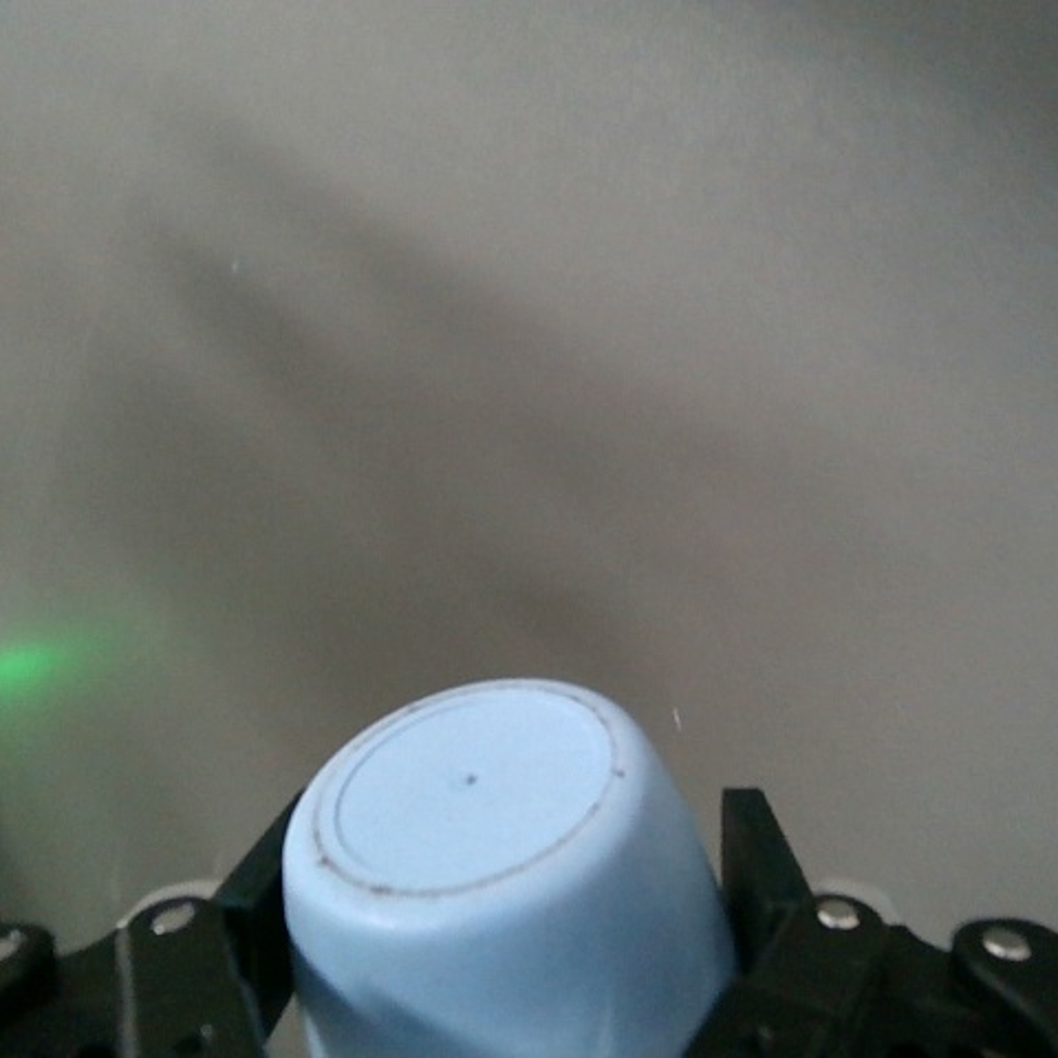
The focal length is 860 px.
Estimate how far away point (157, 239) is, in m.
0.626
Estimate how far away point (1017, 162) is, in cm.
34.3
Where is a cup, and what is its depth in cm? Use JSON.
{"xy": [503, 893], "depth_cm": 10.4}
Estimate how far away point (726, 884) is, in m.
0.145
